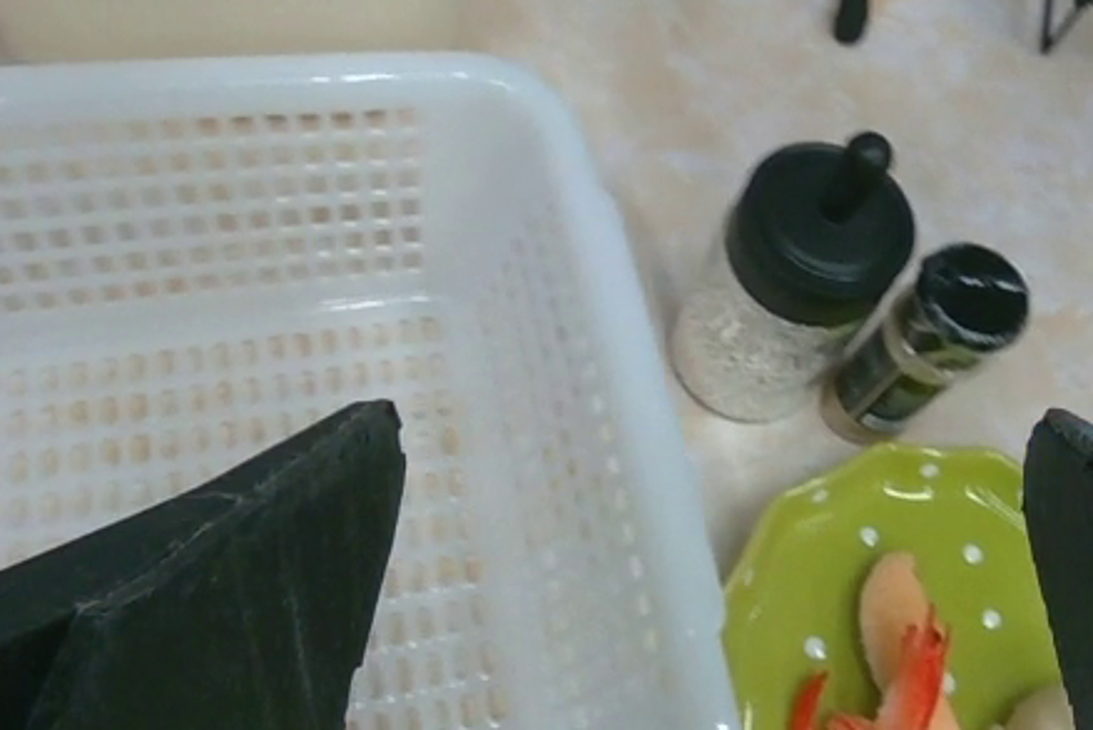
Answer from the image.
**Moving the black-lidded jar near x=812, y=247 which way, left or right, would make it less off-centre in the picture? Answer in JSON.**
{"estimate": "left"}

**In an unaltered print of this photo, which half, left or right, should you tell a friend to check for the part of the white basket near x=13, y=285? Answer in JSON.**
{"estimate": "left"}

